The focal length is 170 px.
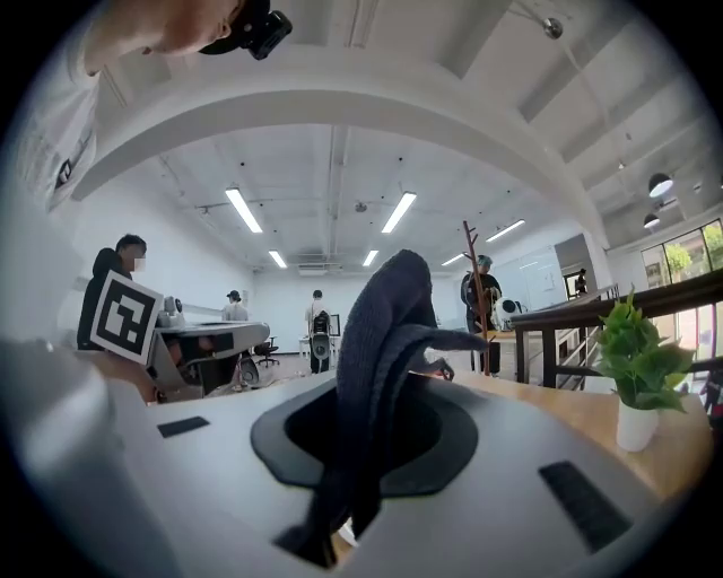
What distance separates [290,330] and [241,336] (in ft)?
17.734

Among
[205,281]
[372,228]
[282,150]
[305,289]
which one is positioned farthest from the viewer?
[305,289]

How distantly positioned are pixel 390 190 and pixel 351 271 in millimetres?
3170

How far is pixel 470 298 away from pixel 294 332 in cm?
501.1

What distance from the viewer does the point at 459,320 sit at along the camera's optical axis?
18.791ft

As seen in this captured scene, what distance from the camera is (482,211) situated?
13.118 feet

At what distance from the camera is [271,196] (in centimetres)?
287.7

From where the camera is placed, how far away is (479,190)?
10.624 ft

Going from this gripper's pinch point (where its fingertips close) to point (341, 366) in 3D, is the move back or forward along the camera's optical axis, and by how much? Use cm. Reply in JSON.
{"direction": "back", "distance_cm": 3.0}

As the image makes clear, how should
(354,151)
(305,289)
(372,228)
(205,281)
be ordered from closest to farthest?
(354,151), (205,281), (372,228), (305,289)

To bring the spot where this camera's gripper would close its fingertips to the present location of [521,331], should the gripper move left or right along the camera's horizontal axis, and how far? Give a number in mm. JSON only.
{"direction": "right", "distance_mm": 724}

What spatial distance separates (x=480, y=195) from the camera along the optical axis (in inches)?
134.45

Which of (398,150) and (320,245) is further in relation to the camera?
(320,245)

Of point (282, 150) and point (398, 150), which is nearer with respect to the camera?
point (282, 150)

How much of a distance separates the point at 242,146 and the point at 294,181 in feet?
3.449

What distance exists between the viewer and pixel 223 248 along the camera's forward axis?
3.813 metres

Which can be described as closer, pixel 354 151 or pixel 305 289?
pixel 354 151

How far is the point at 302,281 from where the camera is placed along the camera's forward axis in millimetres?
5530

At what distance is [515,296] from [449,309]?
7.685ft

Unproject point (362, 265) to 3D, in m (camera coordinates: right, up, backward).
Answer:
(-0.077, 0.805, -6.074)

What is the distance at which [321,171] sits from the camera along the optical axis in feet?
8.268

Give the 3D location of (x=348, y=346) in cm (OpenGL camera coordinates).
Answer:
(-0.7, -2.7, -7.8)

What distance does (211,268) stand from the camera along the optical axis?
336.0 cm

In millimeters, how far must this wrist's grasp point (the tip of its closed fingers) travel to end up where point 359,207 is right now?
2942

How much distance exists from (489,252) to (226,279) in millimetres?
8202

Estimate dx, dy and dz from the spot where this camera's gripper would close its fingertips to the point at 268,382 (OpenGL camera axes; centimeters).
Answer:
(-174.0, -165.8, -255.6)

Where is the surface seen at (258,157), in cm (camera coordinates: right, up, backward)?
(-163.6, 202.3, -201.4)
